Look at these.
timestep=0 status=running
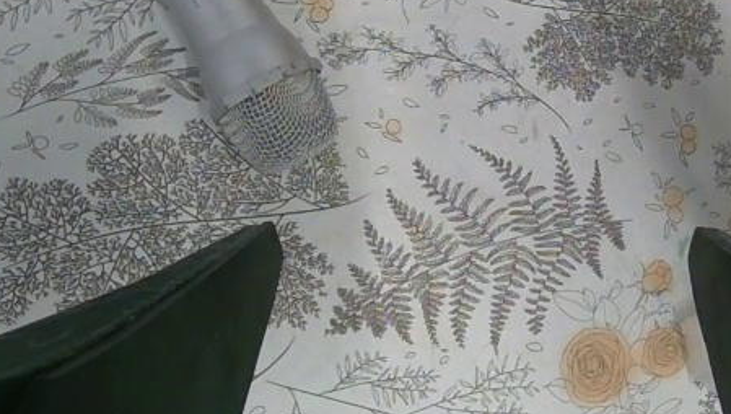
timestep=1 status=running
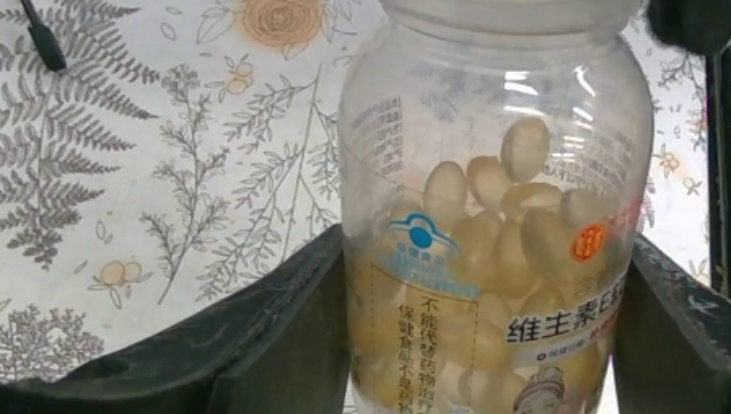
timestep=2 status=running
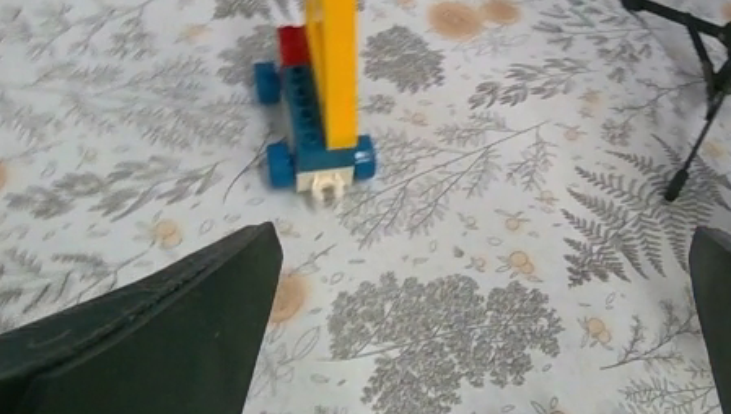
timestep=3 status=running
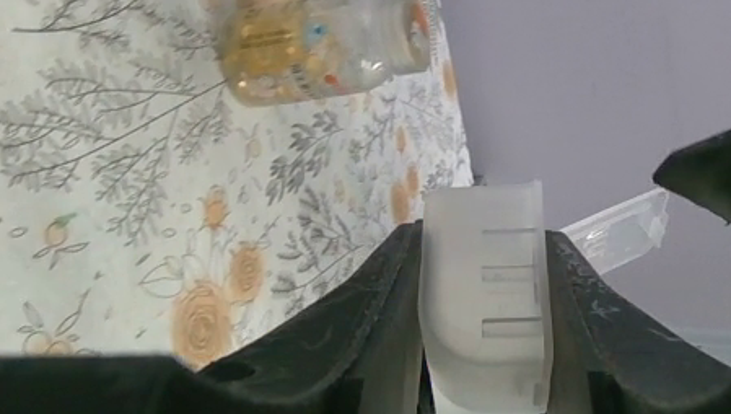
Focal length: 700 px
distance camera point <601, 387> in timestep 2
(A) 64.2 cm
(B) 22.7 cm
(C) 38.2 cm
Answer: (C)
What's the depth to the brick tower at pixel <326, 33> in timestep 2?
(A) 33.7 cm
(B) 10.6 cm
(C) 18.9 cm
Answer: (A)
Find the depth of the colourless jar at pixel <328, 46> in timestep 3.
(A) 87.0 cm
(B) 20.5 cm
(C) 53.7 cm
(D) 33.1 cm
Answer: (D)
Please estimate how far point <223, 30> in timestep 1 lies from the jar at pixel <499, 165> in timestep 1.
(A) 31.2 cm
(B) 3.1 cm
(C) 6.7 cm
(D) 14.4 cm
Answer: (A)
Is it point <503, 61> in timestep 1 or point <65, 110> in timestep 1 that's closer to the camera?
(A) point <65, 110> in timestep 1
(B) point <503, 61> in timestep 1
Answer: (B)
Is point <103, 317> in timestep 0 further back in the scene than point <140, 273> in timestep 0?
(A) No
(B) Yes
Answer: (A)
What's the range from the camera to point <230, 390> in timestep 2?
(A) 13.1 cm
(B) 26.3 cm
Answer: (A)
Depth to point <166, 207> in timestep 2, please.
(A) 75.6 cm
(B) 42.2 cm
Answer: (B)
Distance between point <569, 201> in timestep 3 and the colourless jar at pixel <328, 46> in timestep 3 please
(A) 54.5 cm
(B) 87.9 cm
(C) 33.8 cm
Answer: (A)
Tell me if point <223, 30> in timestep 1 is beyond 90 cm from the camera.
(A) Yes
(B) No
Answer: (B)
